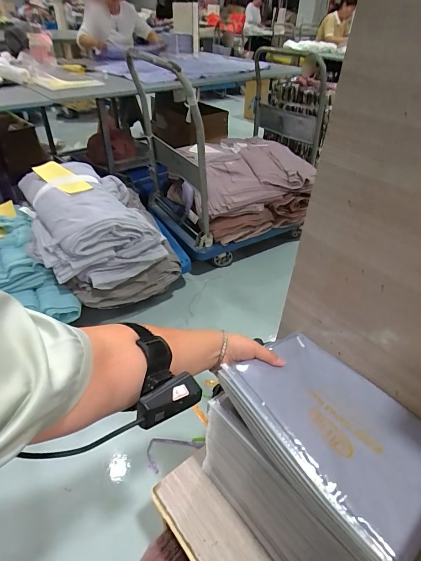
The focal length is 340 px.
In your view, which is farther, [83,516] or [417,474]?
[83,516]

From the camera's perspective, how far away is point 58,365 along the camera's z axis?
0.252 meters

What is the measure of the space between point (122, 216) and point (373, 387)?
0.897m

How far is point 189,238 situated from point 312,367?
108.7 cm

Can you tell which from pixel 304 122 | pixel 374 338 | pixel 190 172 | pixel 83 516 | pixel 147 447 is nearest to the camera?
pixel 374 338

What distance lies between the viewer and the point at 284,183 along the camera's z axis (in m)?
1.454

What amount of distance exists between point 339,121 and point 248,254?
1.278 meters

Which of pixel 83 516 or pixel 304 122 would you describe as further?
pixel 304 122

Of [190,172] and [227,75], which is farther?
[227,75]

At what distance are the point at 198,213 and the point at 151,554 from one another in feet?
3.882

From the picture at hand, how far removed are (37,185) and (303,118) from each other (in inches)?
53.37

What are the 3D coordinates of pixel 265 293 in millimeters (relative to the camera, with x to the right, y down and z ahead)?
(245, 55, 1484)

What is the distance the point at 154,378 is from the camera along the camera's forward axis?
358 millimetres

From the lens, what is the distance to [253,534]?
58.2 centimetres

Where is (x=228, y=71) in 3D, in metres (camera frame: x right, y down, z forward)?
(0.110, -1.244, 2.004)

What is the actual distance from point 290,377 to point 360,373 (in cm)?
12.2

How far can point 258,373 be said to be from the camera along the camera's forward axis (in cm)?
49.6

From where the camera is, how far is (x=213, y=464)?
63.0 cm

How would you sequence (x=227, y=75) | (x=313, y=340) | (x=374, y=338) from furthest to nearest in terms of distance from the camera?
(x=227, y=75)
(x=313, y=340)
(x=374, y=338)

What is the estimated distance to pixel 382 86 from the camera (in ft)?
1.290

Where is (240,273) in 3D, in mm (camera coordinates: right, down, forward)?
(142, -31, 1570)

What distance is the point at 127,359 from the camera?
1.137 feet

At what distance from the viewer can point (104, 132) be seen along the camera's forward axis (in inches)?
78.92
